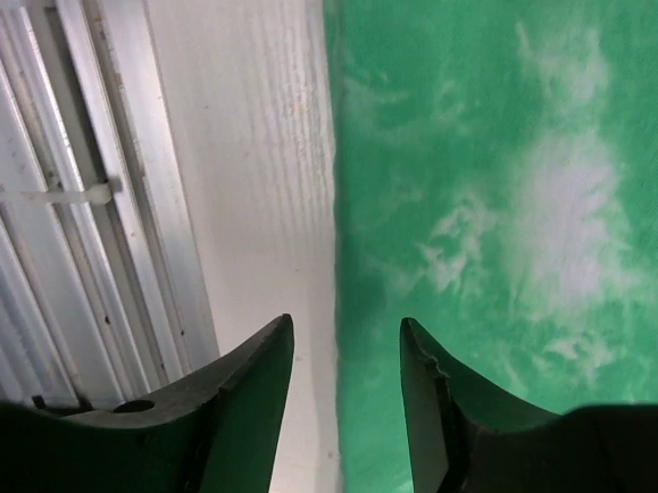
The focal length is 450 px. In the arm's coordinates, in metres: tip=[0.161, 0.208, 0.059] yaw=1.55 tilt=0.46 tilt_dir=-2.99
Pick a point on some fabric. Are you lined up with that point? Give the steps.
Fabric: pixel (531, 148)
Where the gripper would land: (354, 291)
Gap right in the image ≈ 0.060 m
Gap up in the image ≈ 0.055 m
Image right, in the arm's axes = (cos(yaw), sin(yaw)) = (cos(1.55), sin(1.55)) = (0.021, 1.000)
Image up, in the arm's axes = (-sin(yaw), cos(yaw)) = (-1.000, 0.021)
Move = gap right × image right + gap up × image up = 0.060 × (0.021, 1.000) + 0.055 × (-1.000, 0.021) = (-0.054, 0.061) m
New position = tip + move = (0.161, 0.208) + (-0.054, 0.061) = (0.107, 0.269) m
Length of the move = √((-0.054)² + 0.061²) = 0.081 m
Lined up (within 0.02 m)? 0.081 ≥ 0.02, so no
